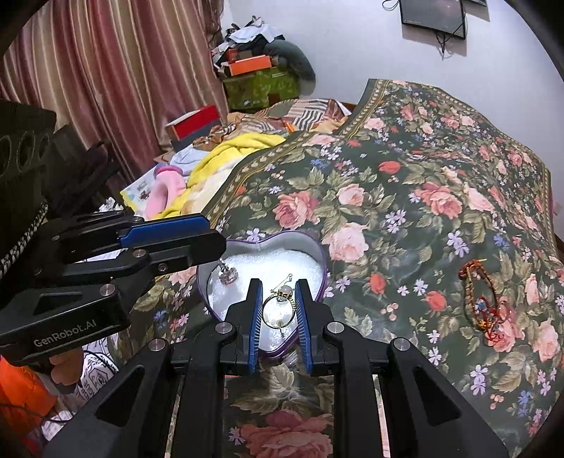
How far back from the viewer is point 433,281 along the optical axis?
0.517ft

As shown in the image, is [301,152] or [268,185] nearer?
[268,185]

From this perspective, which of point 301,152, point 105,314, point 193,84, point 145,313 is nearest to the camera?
point 105,314

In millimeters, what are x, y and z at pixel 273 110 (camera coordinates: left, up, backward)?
(6, 639, -1014)

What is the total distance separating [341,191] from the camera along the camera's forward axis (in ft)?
0.812

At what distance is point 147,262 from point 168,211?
37.1 centimetres

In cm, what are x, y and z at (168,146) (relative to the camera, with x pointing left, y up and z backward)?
(82.3, 67.3, -144.7)

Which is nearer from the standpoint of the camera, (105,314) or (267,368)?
(105,314)

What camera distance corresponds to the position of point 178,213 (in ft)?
1.310

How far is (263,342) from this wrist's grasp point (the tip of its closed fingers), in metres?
0.036

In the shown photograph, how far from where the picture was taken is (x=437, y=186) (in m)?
0.203

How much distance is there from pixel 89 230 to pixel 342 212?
0.226 m

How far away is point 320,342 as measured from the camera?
0.073 meters

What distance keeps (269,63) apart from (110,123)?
1194 millimetres

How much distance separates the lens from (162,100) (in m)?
1.277

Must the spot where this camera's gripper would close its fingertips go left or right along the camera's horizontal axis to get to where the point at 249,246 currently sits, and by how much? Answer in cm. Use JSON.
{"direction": "left", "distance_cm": 2.3}

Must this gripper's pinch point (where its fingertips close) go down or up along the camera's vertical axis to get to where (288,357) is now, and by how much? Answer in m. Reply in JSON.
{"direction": "down", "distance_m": 0.056}

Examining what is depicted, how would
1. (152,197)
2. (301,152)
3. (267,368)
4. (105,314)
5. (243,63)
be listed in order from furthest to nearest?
(243,63)
(152,197)
(301,152)
(267,368)
(105,314)

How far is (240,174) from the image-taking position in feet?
1.012

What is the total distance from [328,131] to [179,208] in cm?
41.0

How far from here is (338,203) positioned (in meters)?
0.236

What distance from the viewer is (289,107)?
98.9 centimetres

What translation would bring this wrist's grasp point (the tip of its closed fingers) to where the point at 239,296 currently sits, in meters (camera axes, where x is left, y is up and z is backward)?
(0.027, -0.010, -0.026)

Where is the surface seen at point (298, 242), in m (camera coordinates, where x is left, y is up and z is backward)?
(-0.020, -0.008, -0.179)

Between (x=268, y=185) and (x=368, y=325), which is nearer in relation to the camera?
(x=368, y=325)

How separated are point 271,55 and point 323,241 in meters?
1.547

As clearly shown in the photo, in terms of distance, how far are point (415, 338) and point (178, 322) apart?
0.666ft
